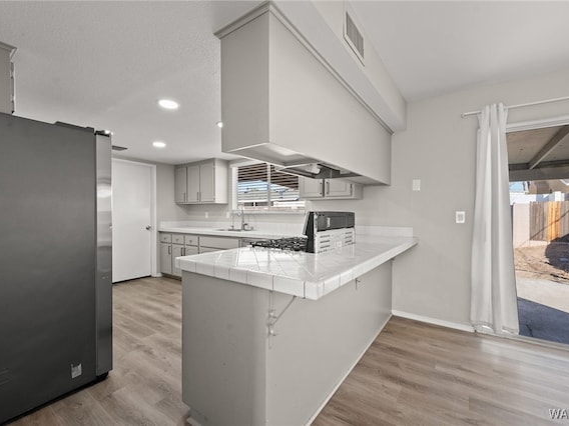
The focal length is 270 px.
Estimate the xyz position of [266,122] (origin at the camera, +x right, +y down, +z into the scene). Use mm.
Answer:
(-84, -433, 1285)

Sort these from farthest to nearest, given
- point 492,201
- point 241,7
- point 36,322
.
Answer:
point 492,201 > point 36,322 > point 241,7

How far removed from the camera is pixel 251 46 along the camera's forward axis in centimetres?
135

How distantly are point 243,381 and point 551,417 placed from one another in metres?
1.81

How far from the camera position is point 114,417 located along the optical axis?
5.24 ft

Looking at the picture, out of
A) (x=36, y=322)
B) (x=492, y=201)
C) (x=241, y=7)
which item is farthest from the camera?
(x=492, y=201)

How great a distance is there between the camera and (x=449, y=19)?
1708 mm

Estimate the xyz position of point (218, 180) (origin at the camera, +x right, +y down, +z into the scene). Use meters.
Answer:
(-1.22, -0.61, 5.01)

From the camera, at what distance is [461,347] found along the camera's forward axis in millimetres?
2377

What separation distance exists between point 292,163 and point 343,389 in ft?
5.22

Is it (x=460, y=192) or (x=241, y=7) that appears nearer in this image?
(x=241, y=7)

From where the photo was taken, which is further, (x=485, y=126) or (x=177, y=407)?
(x=485, y=126)

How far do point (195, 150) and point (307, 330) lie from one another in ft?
12.0

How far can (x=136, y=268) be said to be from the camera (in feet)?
16.4

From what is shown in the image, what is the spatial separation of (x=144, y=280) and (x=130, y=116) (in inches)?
126

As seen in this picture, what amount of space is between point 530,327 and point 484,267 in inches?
27.8

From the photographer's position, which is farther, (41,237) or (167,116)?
(167,116)

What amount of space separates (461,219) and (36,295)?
3.50 meters

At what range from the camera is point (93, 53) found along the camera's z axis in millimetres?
1763

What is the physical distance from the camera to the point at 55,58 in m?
1.80

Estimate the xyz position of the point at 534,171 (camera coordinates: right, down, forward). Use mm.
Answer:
(2331, -388, 2507)

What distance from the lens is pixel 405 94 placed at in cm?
281

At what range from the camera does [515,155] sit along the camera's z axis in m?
2.59
